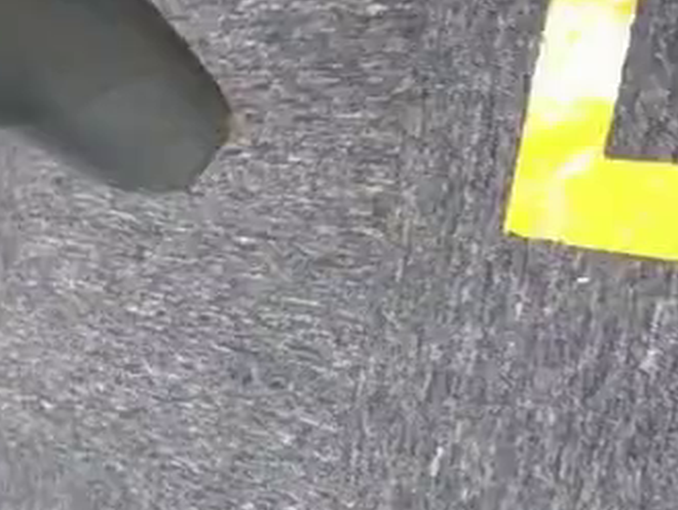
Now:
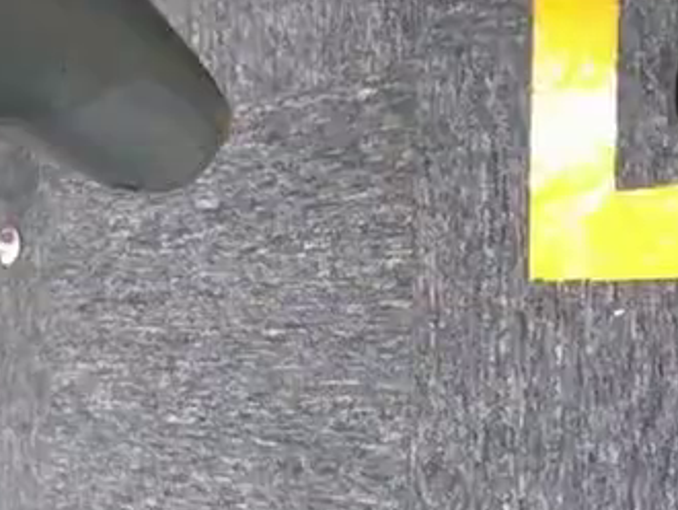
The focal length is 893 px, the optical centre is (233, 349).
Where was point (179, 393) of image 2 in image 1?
[143, 285]
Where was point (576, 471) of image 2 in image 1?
[512, 427]
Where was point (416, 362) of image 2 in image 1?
[378, 294]
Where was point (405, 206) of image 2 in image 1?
[395, 135]
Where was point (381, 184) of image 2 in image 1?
[375, 107]
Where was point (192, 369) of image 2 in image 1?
[159, 262]
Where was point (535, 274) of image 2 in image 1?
[509, 227]
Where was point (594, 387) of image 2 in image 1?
[545, 349]
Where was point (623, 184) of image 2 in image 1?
[613, 151]
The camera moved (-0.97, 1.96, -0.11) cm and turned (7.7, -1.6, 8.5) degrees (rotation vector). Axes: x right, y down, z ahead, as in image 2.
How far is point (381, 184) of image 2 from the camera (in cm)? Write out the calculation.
Match in image 1: (375, 107)
Lens distortion: small
Corrected for the turn = (375, 107) rotated by (-7.7, 1.6, -8.5) degrees = (369, 211)
Shift in y = 211 - 184 = 27 px
Pixels from centre = 211 - 349 = -138 px
Depth = (focal length * move down - pixels from centre * move ahead) / shift = (893 * 1.96 - (-138) * (-0.11)) / 27 = (1750.28 - 15.18) / 27 = 1735.1 / 27 = 64.3 cm
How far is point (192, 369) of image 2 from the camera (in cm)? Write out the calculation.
Match in image 1: (159, 262)
Lens distortion: small
Corrected for the turn = (159, 262) rotated by (-7.7, 1.6, -8.5) degrees = (181, 392)
Shift in y = 392 - 369 = 23 px
Pixels from centre = 392 - 349 = 43 px
Depth = (focal length * move down - pixels from centre * move ahead) / shift = (893 * 1.96 - 43 * (-0.11)) / 23 = (1750.28 - (-4.73)) / 23 = 1755.01 / 23 = 76.3 cm
